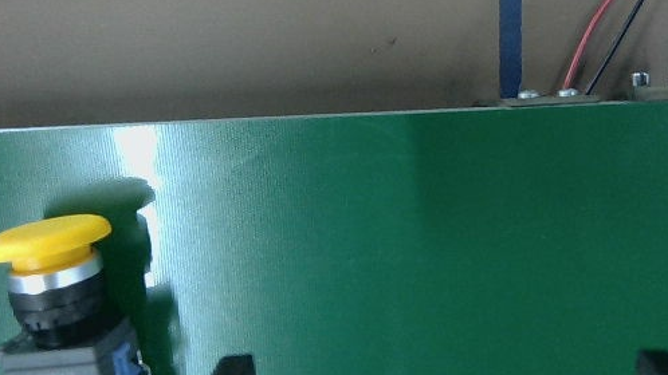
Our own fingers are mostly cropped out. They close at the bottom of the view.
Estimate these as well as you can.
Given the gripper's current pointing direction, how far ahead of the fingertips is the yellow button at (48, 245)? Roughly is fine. 5 cm.
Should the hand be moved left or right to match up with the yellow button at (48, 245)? Left.
